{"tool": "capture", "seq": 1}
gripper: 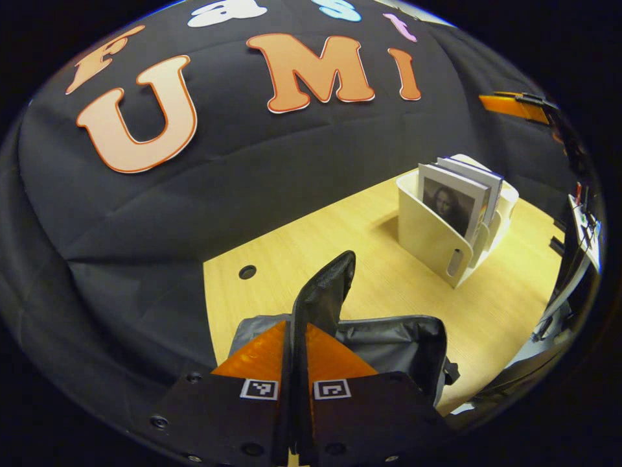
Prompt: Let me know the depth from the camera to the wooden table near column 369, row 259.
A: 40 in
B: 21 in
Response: B: 21 in

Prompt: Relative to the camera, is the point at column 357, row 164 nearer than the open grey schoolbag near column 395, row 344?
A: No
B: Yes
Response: A: No

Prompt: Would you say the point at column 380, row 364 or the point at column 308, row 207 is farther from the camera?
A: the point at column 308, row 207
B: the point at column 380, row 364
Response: A: the point at column 308, row 207

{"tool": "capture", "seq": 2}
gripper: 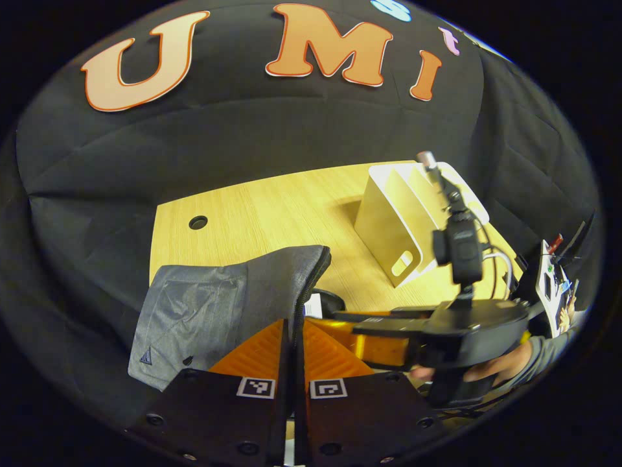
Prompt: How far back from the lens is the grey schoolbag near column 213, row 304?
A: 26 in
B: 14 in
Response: B: 14 in

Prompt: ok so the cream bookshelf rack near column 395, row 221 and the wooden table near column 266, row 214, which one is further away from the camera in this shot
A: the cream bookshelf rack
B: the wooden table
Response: B: the wooden table

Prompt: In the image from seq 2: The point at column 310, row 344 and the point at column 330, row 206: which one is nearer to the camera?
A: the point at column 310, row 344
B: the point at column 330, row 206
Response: A: the point at column 310, row 344

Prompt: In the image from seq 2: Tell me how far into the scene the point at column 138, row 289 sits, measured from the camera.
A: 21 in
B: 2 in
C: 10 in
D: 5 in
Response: A: 21 in

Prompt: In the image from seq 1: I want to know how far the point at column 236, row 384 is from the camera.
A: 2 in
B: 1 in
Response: A: 2 in

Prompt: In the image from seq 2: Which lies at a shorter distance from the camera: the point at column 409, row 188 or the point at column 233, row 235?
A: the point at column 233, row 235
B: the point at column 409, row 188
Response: B: the point at column 409, row 188

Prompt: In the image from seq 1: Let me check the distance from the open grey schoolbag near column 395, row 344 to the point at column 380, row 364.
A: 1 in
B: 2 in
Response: B: 2 in

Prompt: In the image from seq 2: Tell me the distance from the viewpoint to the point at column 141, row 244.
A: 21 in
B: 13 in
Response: A: 21 in

